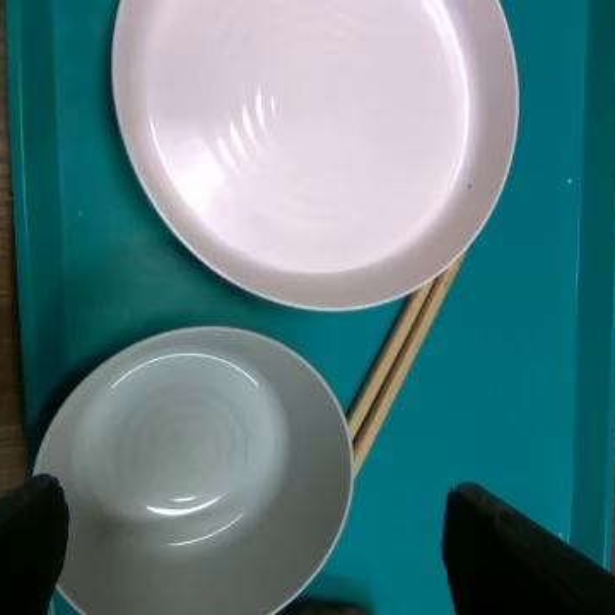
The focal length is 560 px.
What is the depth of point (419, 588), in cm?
29.3
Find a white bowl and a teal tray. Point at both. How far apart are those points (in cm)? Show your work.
White bowl: pixel (197, 445), depth ≈ 24.6 cm
Teal tray: pixel (501, 419), depth ≈ 30.0 cm
Offset across the image ≈ 15.9 cm
Depth offset = 30.0 − 24.6 = 5.4 cm
Straight-line distance = √(offset across the image² + depth offset²) = √(15.9² + 5.4²) = 16.8 cm
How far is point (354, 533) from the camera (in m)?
0.28
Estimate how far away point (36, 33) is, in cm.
20.9
